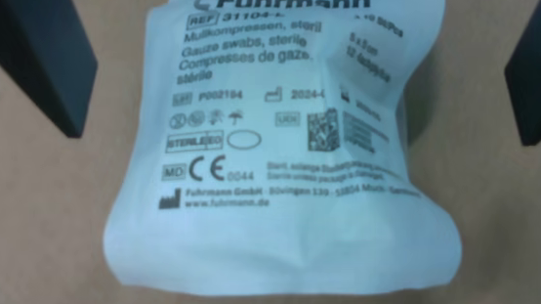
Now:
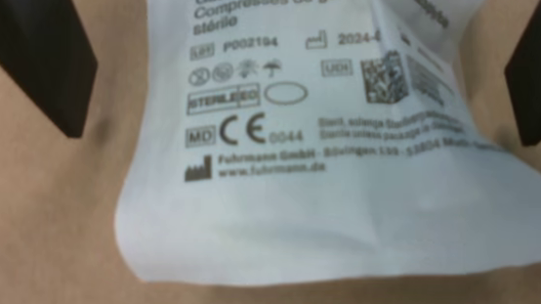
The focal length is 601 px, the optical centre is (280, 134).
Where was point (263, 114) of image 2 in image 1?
[224, 156]
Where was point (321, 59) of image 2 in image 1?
[276, 111]
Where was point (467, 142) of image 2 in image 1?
[383, 187]
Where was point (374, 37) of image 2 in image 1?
[320, 94]
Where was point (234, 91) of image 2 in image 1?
[204, 135]
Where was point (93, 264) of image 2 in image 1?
[93, 264]
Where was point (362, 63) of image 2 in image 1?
[308, 115]
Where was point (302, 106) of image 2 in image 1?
[255, 150]
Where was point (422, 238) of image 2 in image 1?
[338, 264]
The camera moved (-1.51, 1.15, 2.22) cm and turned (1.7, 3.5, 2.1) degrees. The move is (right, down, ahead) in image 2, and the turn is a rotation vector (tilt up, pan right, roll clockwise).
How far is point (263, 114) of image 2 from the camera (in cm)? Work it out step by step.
Same point in image 1: (224, 156)
Lens distortion: small
Without the rotation = (224, 156) rotated by (-1.7, -3.5, -2.1) degrees = (188, 177)
Parallax in x = 188 − 263 = -75 px
Pixels from centre = 188 − 280 = -92 px
Depth = (focal length × move right − pixels from centre × move ahead) / parallax = (601 × (-1.51) − (-92) × 2.22) / (-75) = (-907.51 − (-204.24)) / (-75) = -703.27 / (-75) = 9.4 cm
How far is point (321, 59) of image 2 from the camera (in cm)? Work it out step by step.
Same point in image 1: (276, 111)
Lens distortion: small
Without the rotation = (276, 111) rotated by (-1.7, -3.5, -2.1) degrees = (239, 130)
Parallax in x = 239 − 321 = -82 px
Pixels from centre = 239 − 280 = -41 px
Depth = (focal length × move right − pixels from centre × move ahead) / parallax = (601 × (-1.51) − (-41) × 2.22) / (-82) = (-907.51 − (-91.02)) / (-82) = -816.49 / (-82) = 10.0 cm
